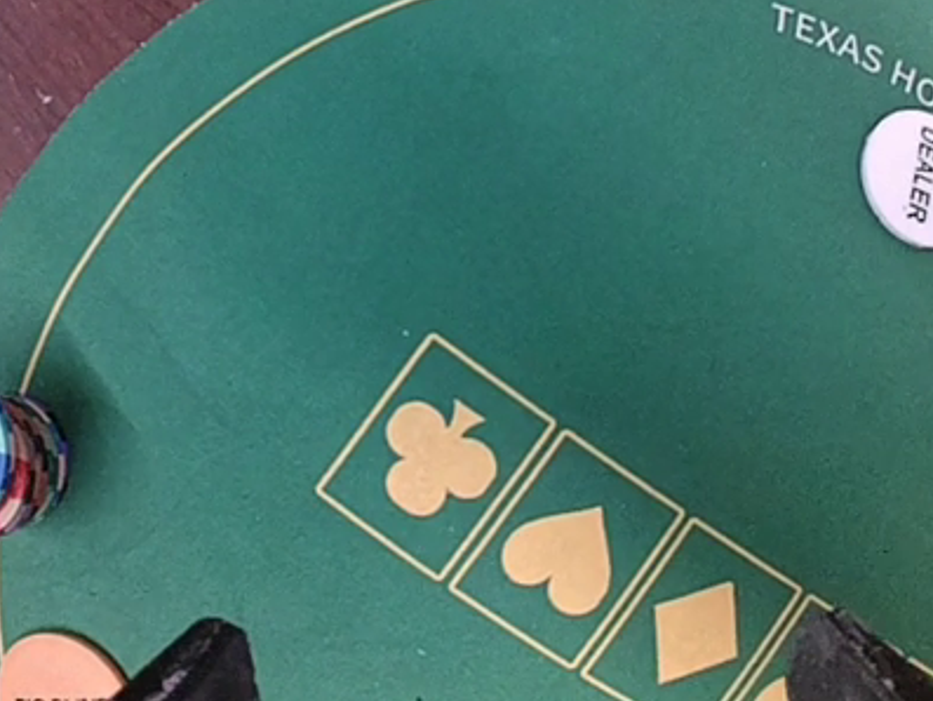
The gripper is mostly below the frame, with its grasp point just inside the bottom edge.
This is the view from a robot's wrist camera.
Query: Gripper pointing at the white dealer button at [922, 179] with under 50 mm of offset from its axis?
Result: Nope
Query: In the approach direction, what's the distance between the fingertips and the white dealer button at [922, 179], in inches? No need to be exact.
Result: 6 in
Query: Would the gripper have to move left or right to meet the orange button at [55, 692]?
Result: Left
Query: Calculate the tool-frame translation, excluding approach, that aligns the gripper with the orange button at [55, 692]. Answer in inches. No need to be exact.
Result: Left: 5 in, down: 4 in
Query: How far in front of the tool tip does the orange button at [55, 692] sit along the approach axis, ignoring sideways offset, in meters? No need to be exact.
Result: 0.05 m
